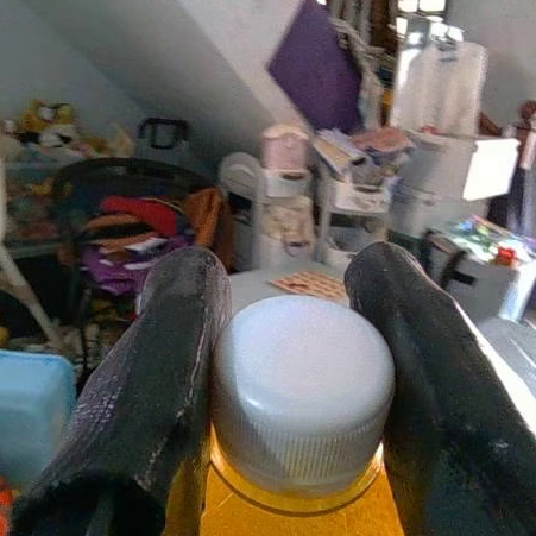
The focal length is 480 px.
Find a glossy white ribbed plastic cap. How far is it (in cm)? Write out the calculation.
Position in the image: (302, 395)
Opposite edges: (297, 493), (307, 297)
Span in pixels = sqrt((307 - 297)^2 + (493 - 297)^2) = 196 px
Actual span ≈ 2.9 cm
Distance = focal length * actual span / span in pixels = 480 * 2.9 / 196 = 7.1 cm
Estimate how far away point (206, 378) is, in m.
0.065
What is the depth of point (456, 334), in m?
0.067
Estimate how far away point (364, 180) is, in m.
1.611
